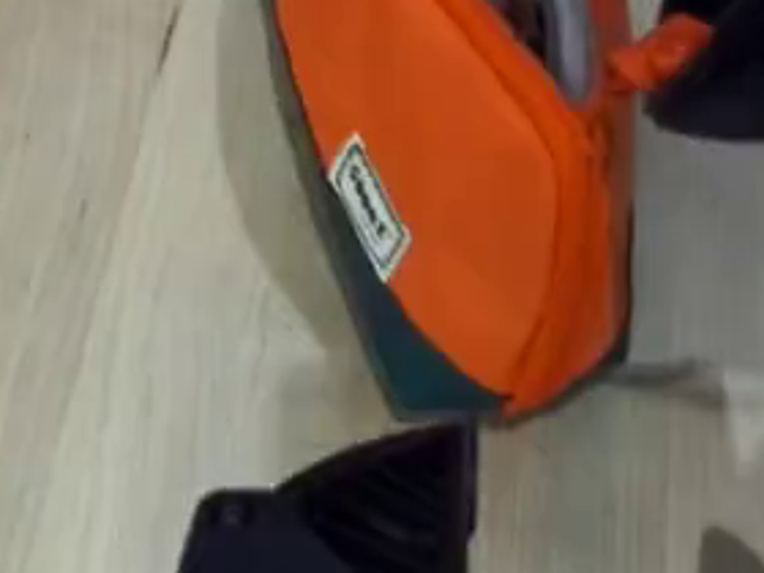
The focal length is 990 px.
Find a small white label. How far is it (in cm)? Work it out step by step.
Pixel: (383, 233)
Opposite edges: (341, 151), (397, 261)
Size in pixels = √((397 − 341)² + (261 − 151)²) = 123 px
Real size ≈ 3.3 cm
Depth = focal length × real size ÷ size in pixels = 990 × 3.3 ÷ 123 = 26.6 cm
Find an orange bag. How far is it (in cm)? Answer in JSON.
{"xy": [467, 170], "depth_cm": 24.7}
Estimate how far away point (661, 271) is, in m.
0.347
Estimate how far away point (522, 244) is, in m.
0.249
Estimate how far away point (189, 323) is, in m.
0.309
